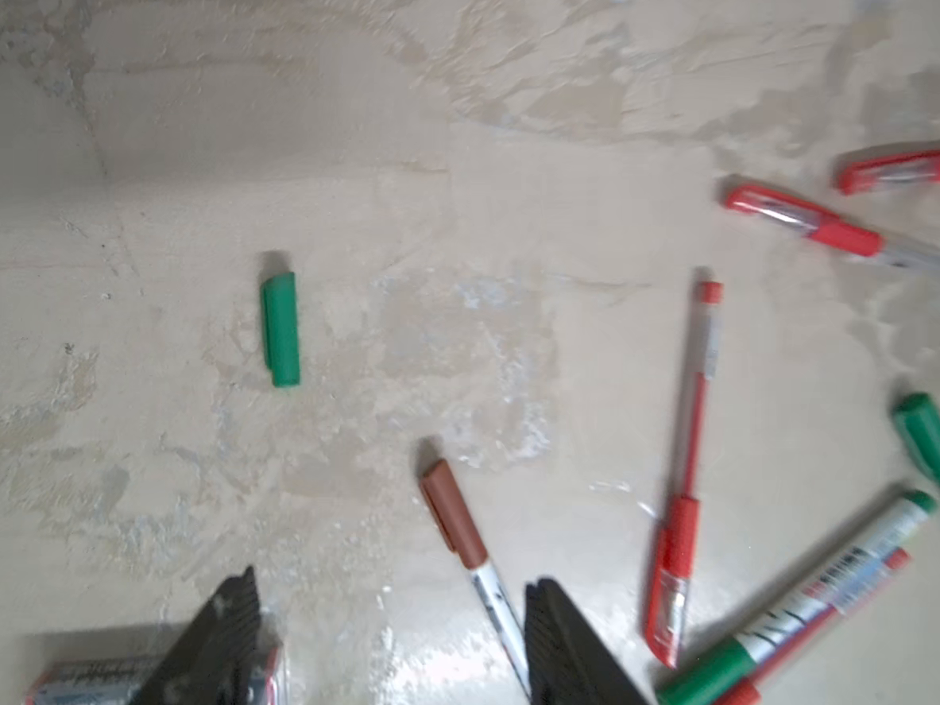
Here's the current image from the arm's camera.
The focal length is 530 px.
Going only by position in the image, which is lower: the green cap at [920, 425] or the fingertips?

The fingertips.

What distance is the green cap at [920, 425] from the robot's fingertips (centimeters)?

24.8cm.

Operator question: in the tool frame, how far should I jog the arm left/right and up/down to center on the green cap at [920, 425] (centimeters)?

Right: 21.5cm, down: 5.1cm.

